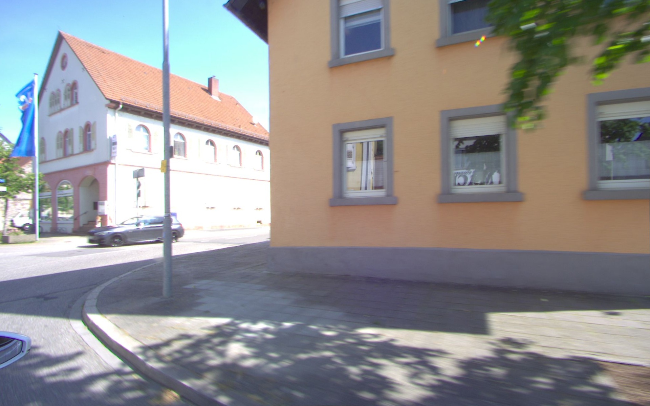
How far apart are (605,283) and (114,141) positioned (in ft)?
81.2

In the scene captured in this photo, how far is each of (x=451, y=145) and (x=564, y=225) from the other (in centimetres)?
225

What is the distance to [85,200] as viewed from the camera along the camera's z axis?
24.0m

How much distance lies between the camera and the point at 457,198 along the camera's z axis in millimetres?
6034

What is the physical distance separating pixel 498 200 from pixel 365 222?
2.42 meters

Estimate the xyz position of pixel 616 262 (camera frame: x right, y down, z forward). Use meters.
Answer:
(4.55, 0.80, 5.19)

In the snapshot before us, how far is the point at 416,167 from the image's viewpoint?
637 cm

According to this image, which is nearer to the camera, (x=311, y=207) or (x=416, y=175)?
(x=416, y=175)

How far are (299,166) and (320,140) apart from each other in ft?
2.30

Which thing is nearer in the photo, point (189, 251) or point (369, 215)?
point (369, 215)

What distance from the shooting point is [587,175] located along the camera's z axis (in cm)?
539

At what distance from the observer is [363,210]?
6.73 meters

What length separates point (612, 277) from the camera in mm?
5217

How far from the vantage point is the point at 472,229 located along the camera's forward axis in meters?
6.00

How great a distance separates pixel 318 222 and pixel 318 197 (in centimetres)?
53

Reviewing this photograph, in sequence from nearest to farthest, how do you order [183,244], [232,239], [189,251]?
[189,251]
[183,244]
[232,239]

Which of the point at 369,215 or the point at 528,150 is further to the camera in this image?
the point at 369,215

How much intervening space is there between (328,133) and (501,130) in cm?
328

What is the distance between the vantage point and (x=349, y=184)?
7.11 m

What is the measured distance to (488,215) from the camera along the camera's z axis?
5.90m

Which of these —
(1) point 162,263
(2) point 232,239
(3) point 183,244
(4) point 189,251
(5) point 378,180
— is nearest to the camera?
(5) point 378,180

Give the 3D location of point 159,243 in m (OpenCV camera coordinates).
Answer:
(-8.29, 1.62, 16.59)

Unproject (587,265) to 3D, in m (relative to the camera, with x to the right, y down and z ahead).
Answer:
(4.20, 0.86, 5.32)
